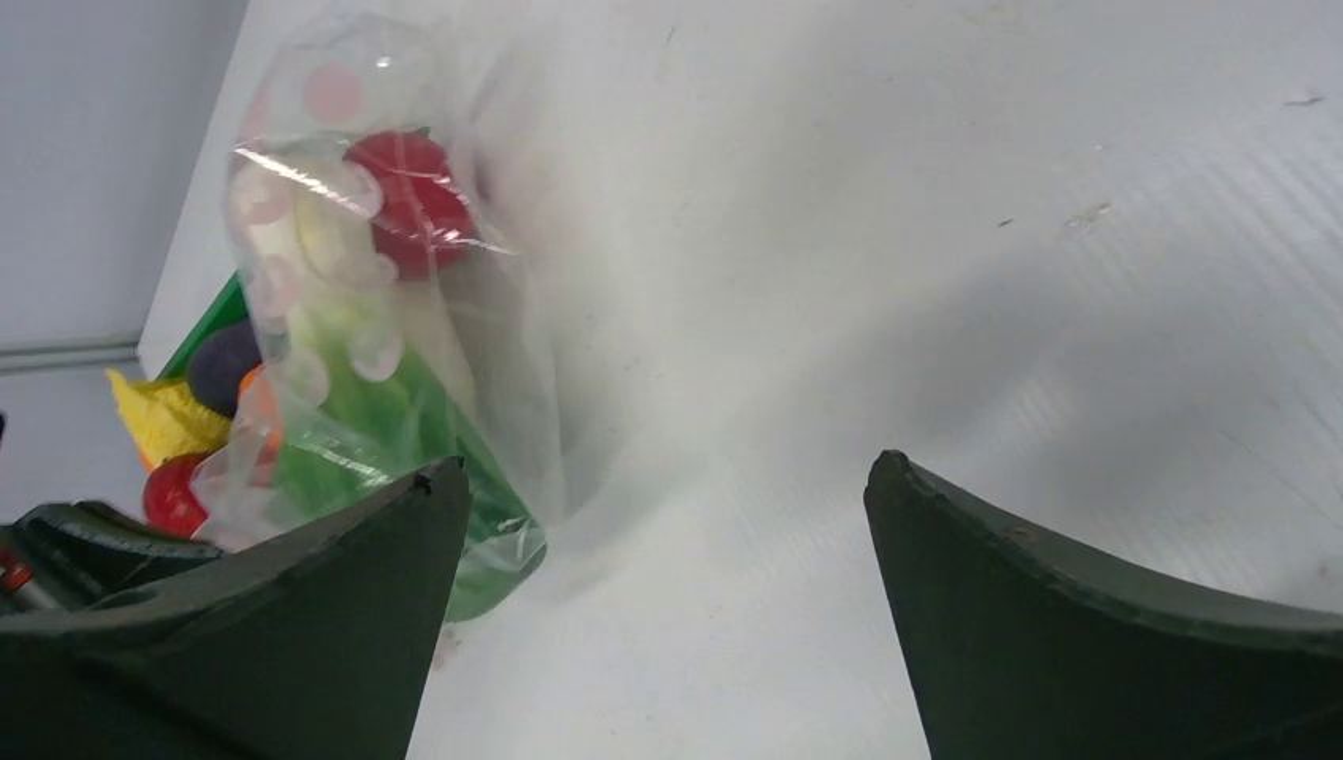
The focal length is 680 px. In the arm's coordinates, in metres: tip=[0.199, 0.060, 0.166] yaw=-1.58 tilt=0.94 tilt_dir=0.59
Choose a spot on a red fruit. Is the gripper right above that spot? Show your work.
Red fruit: at (422, 222)
Where the gripper would land: (906, 368)
Offset right in the image ~ -0.192 m
Offset up in the image ~ 0.060 m
Image right, in the arm's axes = (cos(yaw), sin(yaw)) = (cos(-1.58), sin(-1.58)) = (-0.009, -1.000)
Image up, in the arm's axes = (-sin(yaw), cos(yaw)) = (1.000, -0.009)
Move = offset right * image right + offset up * image up = -0.192 * (-0.009, -1.000) + 0.060 * (1.000, -0.009) = (0.062, 0.191) m
Target = tip + move = (0.199, 0.060) + (0.062, 0.191) = (0.261, 0.251) m
Distance to move = sqrt(0.062**2 + 0.191**2) = 0.201 m
Lined up (within 0.02 m)? 0.201 >= 0.02, so no
